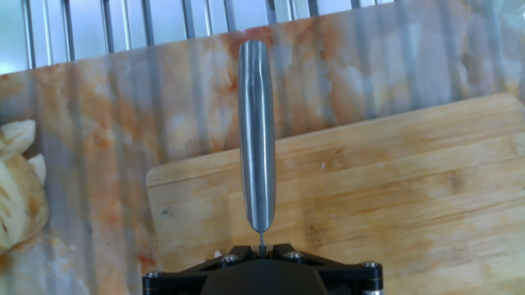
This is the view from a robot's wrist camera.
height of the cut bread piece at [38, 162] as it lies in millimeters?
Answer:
19 mm
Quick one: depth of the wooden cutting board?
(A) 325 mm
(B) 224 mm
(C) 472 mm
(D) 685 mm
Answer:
A
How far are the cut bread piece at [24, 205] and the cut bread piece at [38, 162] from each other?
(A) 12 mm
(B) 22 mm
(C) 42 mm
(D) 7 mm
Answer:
C
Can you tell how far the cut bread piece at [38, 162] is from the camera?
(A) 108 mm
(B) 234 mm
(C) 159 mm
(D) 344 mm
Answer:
D
